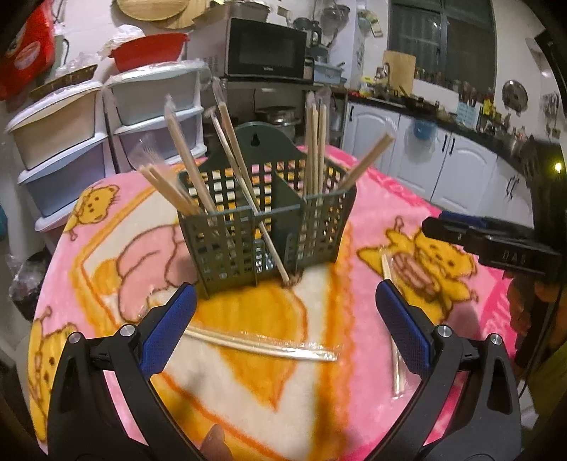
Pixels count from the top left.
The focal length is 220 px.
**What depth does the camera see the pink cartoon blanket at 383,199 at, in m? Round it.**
Around 0.43 m

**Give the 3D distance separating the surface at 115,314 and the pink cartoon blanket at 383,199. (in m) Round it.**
Around 0.51 m

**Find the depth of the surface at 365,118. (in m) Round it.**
Around 1.45 m

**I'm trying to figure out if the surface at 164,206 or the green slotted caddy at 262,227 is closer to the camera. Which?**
The green slotted caddy at 262,227

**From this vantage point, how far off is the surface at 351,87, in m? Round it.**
Around 1.66 m

